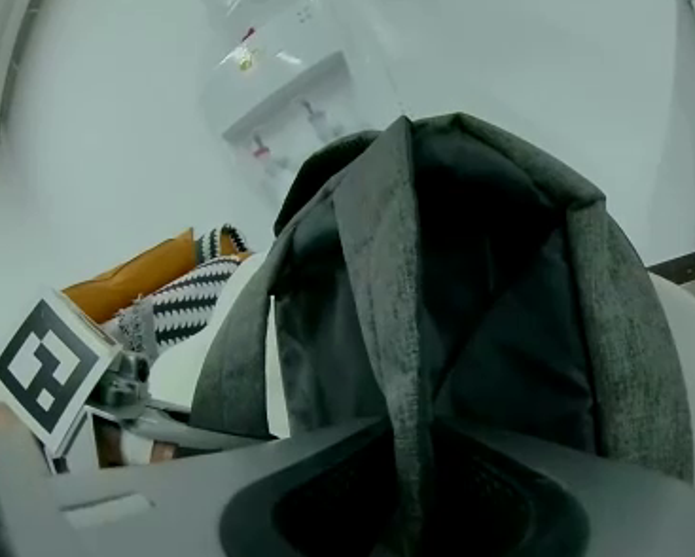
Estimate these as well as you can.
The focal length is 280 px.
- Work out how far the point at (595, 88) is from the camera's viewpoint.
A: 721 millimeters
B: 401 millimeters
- B
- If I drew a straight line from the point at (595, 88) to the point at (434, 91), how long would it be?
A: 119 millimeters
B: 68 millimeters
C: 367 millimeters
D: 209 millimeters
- C
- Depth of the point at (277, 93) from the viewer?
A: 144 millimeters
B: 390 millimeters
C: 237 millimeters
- B
